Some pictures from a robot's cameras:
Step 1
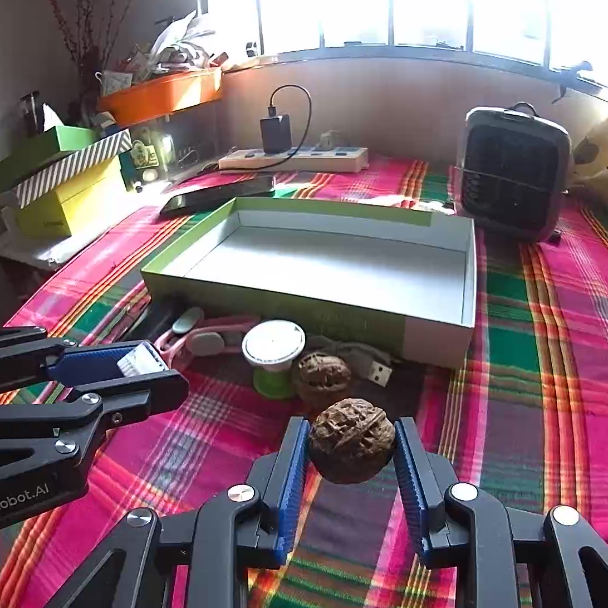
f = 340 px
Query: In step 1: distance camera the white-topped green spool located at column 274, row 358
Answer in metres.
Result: Maybe 0.170 meters.
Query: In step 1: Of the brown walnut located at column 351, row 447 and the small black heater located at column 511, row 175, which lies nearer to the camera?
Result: The brown walnut is closest.
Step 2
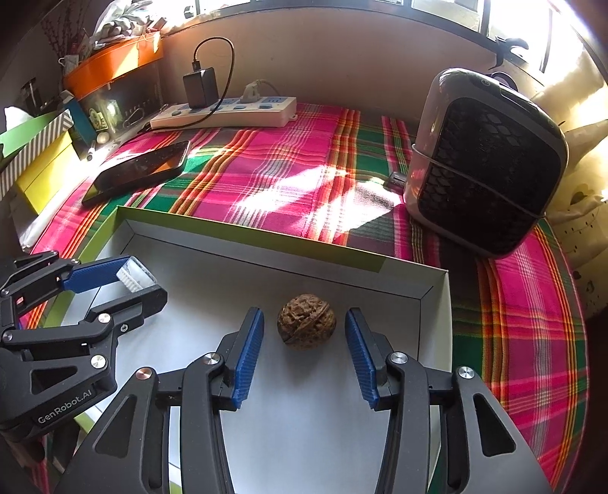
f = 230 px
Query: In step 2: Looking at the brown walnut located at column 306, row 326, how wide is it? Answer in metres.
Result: Approximately 0.029 meters.
